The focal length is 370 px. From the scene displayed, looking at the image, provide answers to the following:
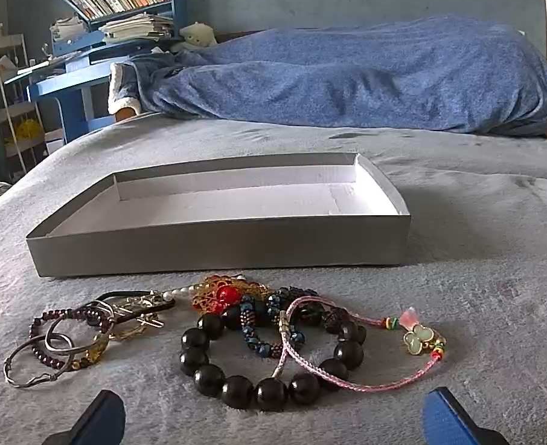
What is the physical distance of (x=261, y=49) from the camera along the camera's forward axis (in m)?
1.262

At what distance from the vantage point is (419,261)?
25.6 centimetres

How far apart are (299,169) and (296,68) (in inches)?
30.62

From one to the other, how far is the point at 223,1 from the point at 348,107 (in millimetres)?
1163

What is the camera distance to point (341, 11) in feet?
5.349

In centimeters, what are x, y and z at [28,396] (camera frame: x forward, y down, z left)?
(14.7, 8.4, 13.0)

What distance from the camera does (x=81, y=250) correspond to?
0.251 meters

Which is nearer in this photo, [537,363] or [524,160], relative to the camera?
[537,363]

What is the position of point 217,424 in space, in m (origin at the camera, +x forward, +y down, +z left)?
(0.135, 0.082, 0.024)

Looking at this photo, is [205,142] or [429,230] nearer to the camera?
[429,230]

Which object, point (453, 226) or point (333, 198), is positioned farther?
point (333, 198)

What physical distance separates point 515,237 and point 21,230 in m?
0.540

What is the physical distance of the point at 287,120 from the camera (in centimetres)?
104.7

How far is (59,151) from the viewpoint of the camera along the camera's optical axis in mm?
742

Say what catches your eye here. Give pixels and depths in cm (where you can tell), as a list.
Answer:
- large black bead bracelet (257, 392)
- rumpled blue duvet (354, 77): 101.1 cm
- pink cord bracelet (363, 383)
- shallow grey box (215, 250): 25.0 cm

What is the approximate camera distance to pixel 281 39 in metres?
1.246

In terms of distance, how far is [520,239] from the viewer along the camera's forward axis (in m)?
0.283

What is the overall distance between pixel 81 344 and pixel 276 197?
250mm
